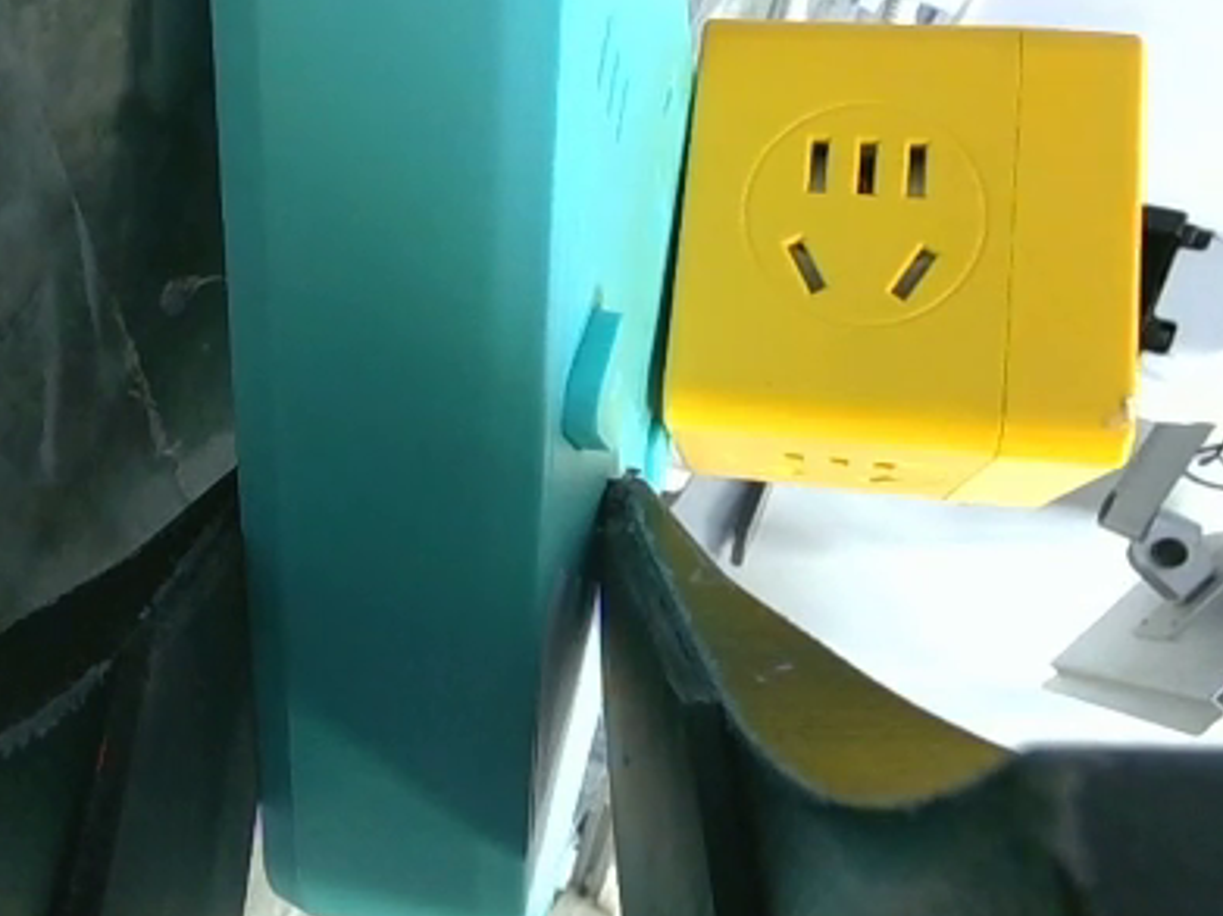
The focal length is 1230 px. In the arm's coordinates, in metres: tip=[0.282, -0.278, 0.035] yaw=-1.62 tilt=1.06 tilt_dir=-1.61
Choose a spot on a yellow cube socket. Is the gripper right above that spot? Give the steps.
Yellow cube socket: at (911, 226)
Going straight down, the gripper lands at: (444, 497)
Gap right in the image: about 0.065 m
Gap up in the image: about 0.008 m
Image right, in the arm's axes = (cos(yaw), sin(yaw)) = (cos(-1.62), sin(-1.62)) = (-0.049, -0.999)
Image up, in the arm's axes = (-sin(yaw), cos(yaw)) = (0.999, -0.049)
Move = gap right * image right + gap up * image up = 0.065 * (-0.049, -0.999) + 0.008 * (0.999, -0.049) = (0.005, -0.065) m
Goal = tip + move = (0.282, -0.278) + (0.005, -0.065) = (0.287, -0.343) m
Length of the move = sqrt(0.005^2 + (-0.065)^2) = 0.065 m
Lined up (within 0.02 m)? 0.065 >= 0.02, so no
